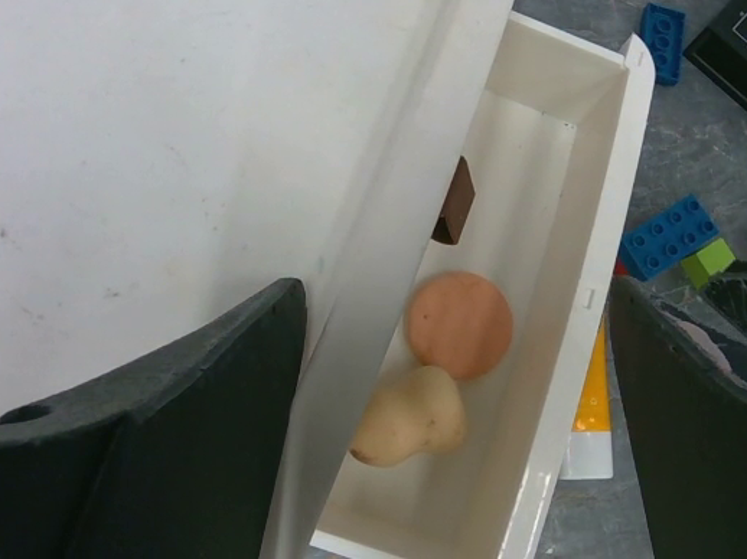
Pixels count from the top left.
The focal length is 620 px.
Imagine wiping the image blank with a sideways stroke beginning at the right border. Does the white drawer at <531, 185> vanish ahead of the centre point?
A) yes
B) no

A)

If each half of the frame held a separate inventory, which half's inventory, left or right, would contain the white drawer at <531, 185>?
A) right
B) left

A)

